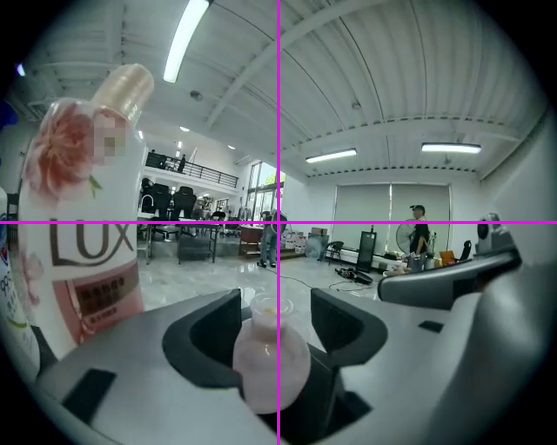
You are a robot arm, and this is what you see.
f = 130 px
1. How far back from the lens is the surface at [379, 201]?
11.6ft.
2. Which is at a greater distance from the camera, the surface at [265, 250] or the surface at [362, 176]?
the surface at [362, 176]
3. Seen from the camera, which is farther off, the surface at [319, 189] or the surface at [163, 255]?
The surface at [319, 189] lies farther out.
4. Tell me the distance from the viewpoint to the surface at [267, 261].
Approximately 10.1ft.
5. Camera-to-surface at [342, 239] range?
Its depth is about 14.1ft.
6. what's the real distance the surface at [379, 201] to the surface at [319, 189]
Straight line: 7.1ft.
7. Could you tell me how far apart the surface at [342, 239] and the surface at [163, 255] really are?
About 16.5ft, straight-line.
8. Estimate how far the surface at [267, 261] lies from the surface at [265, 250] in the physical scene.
I get 1.2ft.
